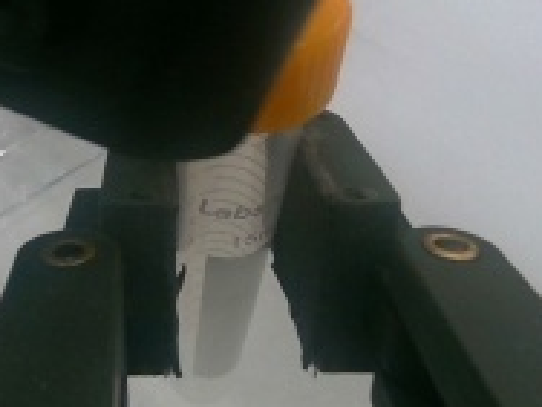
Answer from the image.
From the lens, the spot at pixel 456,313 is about 6.7 cm away.
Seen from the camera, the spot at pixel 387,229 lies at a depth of 8.0 cm.
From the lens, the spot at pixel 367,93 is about 28.2 cm away.
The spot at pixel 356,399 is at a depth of 19.2 cm.
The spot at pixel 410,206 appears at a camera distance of 24.3 cm.
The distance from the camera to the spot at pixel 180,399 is 18.5 cm.
